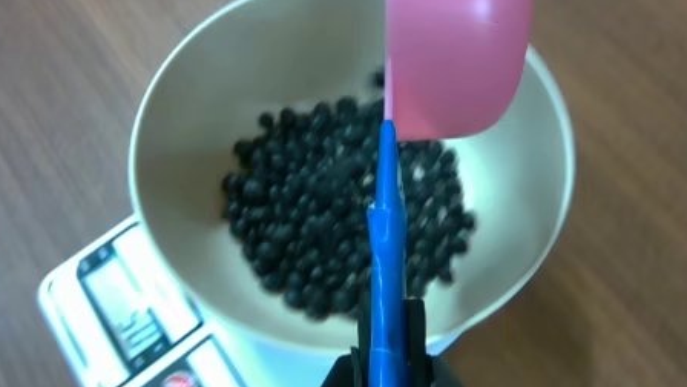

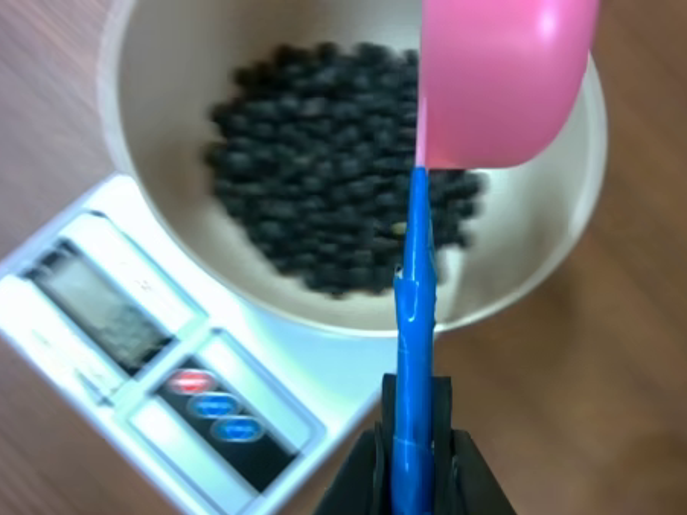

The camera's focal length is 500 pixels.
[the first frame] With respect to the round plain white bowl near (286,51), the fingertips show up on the right side of the frame.
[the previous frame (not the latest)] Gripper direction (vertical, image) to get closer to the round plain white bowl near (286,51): up.
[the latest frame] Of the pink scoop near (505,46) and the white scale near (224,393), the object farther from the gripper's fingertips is the white scale.
